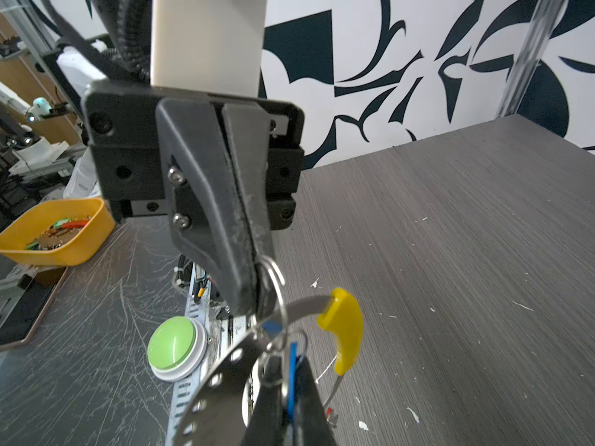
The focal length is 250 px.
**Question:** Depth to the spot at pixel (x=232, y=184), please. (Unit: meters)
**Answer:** approx. 0.085 m

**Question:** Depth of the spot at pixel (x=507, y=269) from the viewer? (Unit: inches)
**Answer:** approx. 15.8 in

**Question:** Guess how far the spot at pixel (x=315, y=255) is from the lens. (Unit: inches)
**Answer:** approx. 18.5 in

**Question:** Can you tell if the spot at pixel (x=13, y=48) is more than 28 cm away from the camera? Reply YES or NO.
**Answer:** YES

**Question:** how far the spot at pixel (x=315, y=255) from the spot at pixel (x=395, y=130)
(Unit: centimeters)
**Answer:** approx. 45.8 cm

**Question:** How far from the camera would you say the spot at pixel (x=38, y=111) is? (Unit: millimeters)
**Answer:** approx. 810 mm

